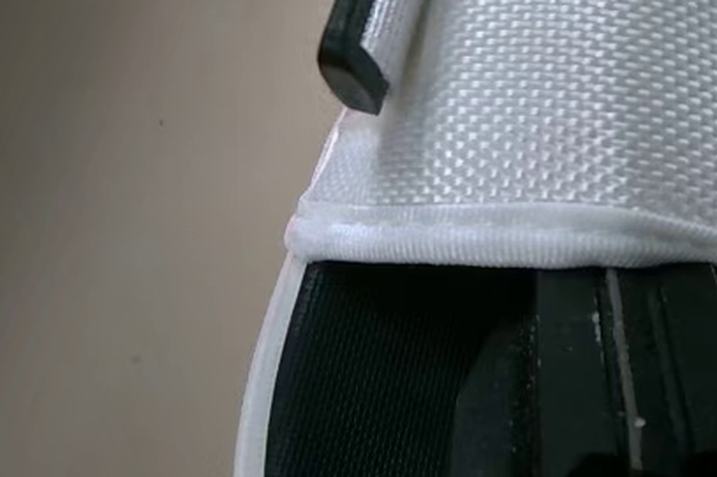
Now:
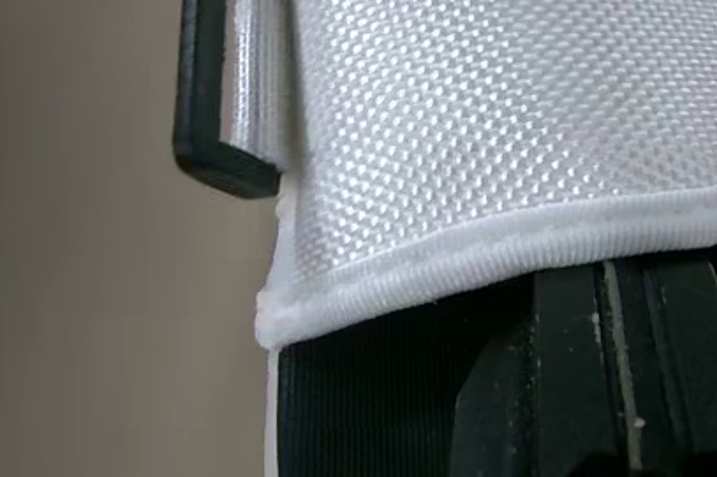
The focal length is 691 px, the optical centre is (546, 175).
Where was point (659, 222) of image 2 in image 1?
out of view
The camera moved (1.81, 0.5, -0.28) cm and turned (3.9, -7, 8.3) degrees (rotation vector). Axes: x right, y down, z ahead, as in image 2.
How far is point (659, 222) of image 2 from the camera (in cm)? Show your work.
Match in image 1: out of view, so can't triangulate
Estimated depth: about 7.3 cm
